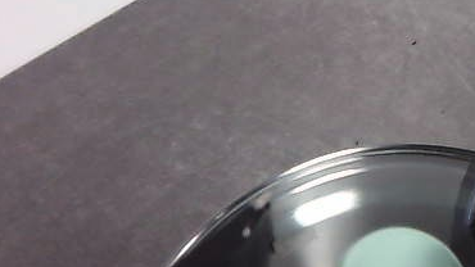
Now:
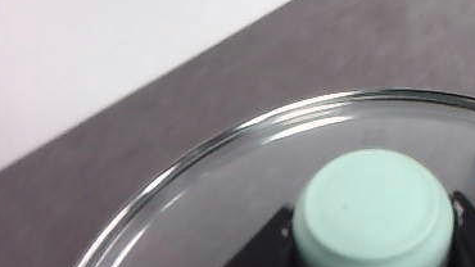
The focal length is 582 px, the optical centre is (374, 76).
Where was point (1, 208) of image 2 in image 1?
out of view
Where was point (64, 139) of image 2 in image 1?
out of view
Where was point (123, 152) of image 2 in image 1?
[31, 119]
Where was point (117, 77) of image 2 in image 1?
[22, 36]
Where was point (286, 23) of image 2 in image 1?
out of view
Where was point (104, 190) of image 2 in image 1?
[8, 163]
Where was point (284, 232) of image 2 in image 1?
on the gripper
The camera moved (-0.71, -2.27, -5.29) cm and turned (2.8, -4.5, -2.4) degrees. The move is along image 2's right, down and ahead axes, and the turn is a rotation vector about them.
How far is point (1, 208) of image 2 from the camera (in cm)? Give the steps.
Same point in image 1: out of view, so can't triangulate
Estimated depth ≈ 49.2 cm
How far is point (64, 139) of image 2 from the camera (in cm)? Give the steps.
Same point in image 1: out of view, so can't triangulate
Estimated depth ≈ 56.0 cm
